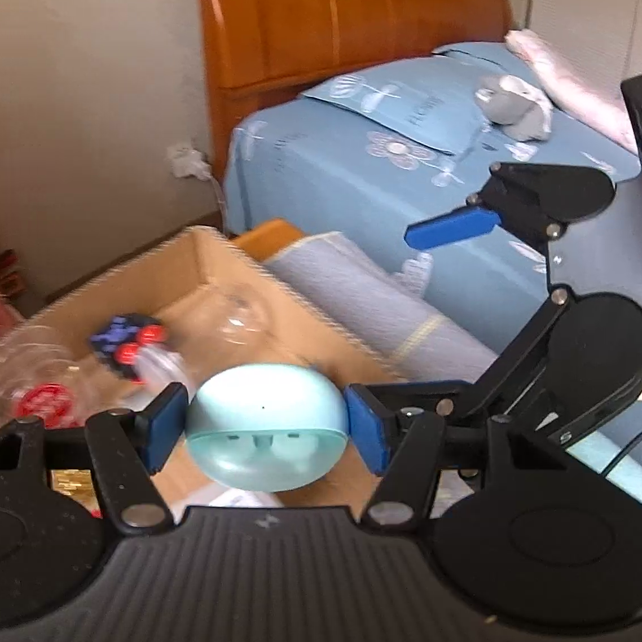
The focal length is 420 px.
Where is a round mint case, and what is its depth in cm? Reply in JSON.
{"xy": [264, 426], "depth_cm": 12.6}
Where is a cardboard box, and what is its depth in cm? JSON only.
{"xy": [170, 281], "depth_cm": 34.6}
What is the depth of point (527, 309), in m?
0.551
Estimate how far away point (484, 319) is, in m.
0.625
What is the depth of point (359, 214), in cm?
75.7
